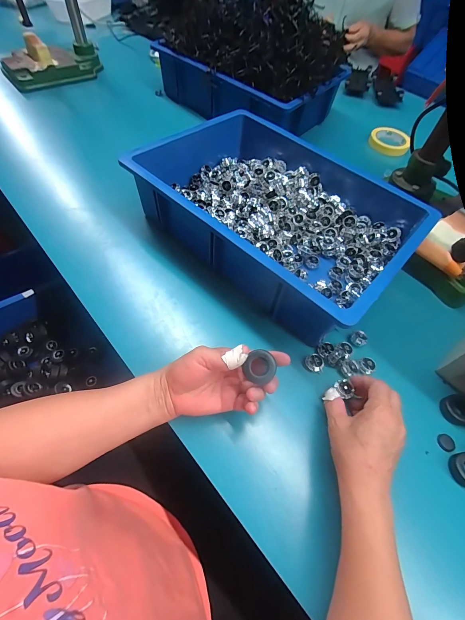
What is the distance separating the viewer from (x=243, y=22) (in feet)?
2.37

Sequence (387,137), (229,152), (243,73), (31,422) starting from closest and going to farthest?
(31,422), (229,152), (243,73), (387,137)

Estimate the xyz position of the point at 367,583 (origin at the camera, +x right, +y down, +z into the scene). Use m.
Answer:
(0.110, 0.223, 0.235)

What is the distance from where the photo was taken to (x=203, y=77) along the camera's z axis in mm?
777

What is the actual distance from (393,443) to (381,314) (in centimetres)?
24.5

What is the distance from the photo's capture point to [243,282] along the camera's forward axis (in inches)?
16.85

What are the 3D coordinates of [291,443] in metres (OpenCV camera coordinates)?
(0.072, 0.164, 0.352)

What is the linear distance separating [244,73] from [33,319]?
0.79 metres

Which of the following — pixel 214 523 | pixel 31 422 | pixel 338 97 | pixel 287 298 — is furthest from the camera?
pixel 338 97

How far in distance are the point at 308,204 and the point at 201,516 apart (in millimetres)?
594

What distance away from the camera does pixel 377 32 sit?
4.164 ft

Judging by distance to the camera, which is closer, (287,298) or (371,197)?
(287,298)

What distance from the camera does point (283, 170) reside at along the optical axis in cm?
59.6

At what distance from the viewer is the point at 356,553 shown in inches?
9.84

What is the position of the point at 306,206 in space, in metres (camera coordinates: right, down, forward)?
(0.146, -0.203, 0.563)

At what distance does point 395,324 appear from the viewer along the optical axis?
1.589 ft

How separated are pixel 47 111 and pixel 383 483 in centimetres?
139.3

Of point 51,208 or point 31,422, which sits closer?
point 31,422

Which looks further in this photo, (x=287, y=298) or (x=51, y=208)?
(x=51, y=208)

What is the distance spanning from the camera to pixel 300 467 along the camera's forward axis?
33.5 centimetres

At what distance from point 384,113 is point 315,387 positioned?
1115mm

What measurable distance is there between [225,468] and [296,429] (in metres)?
0.10

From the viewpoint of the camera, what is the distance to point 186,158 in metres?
0.59
